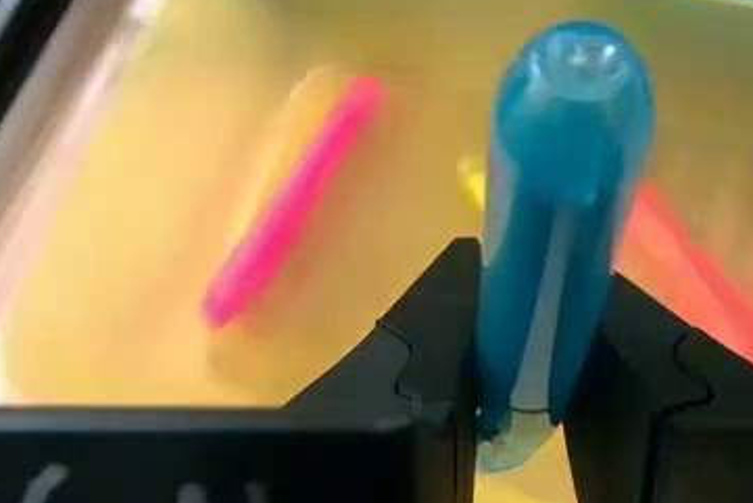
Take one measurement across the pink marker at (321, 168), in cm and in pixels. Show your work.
Physical size ≈ 9.1 cm
Endpoints: (211, 326), (381, 83)
Apparent size = √((381 - 211)² + (326 - 83)²) = 297 px
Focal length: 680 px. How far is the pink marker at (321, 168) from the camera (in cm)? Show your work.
Distance = focal length × physical size / apparent size = 680 × 9.1 / 297 = 20.8 cm
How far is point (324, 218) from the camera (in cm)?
21.3
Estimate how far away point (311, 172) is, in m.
0.212
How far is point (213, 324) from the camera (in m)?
0.203
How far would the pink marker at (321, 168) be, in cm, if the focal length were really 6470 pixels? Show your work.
Distance = focal length × physical size / apparent size = 6470 × 9.1 / 297 = 198.2 cm
